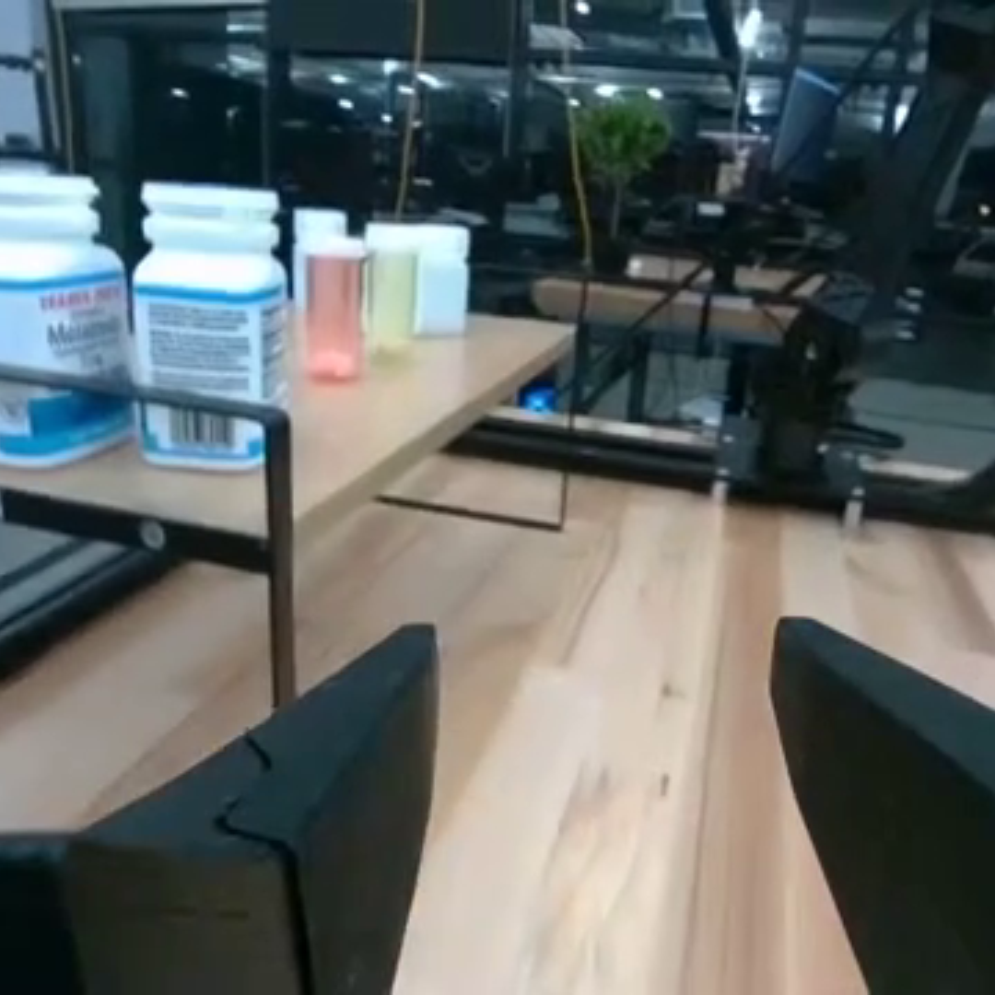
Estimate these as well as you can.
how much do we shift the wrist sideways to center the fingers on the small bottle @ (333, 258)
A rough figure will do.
9 centimetres left
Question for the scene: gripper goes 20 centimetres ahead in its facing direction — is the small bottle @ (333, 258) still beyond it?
yes
